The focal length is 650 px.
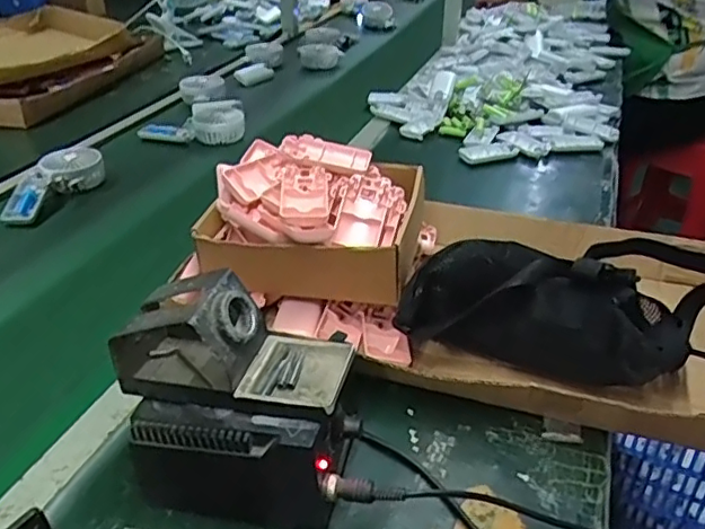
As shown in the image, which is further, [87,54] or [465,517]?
[87,54]

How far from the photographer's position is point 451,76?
1.344 meters

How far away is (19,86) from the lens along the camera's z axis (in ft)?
4.556

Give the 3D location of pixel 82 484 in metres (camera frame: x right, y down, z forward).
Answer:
(-0.210, 0.172, 0.506)

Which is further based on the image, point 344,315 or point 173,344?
point 344,315

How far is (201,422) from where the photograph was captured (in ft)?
1.482

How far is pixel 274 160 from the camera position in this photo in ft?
2.370

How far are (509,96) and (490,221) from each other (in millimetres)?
483

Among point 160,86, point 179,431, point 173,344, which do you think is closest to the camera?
point 179,431

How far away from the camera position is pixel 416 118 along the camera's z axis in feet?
4.039

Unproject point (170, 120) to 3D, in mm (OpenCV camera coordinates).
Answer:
(-347, -276, 1238)

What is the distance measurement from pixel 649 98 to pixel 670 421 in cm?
143.1

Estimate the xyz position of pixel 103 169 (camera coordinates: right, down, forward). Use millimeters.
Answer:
(-391, -149, 1017)

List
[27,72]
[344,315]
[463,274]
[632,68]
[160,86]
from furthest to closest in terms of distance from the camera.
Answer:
[632,68] > [160,86] > [27,72] > [344,315] > [463,274]

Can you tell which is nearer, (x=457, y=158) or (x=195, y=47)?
(x=457, y=158)

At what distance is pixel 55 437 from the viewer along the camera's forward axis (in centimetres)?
57.9

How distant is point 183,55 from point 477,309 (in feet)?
4.390

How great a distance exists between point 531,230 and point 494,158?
31.8 centimetres

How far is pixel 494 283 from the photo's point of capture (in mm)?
581

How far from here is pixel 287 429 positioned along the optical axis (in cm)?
44.0

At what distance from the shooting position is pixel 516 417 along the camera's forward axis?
0.573 meters

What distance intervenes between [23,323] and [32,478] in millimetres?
215

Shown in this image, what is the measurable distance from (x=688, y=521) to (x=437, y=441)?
882 millimetres
